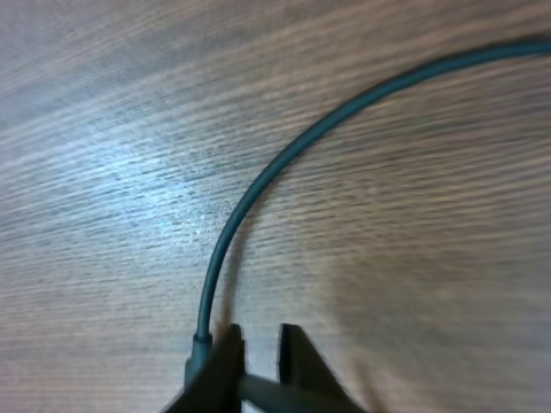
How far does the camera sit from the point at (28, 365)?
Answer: 16.8 cm
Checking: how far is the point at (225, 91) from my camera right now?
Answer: 11.9 cm
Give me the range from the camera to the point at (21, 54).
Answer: 14.3 cm
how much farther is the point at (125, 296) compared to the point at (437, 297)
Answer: 3.6 cm
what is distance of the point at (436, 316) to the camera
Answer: 10.9 cm
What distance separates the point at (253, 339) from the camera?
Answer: 12.9 cm
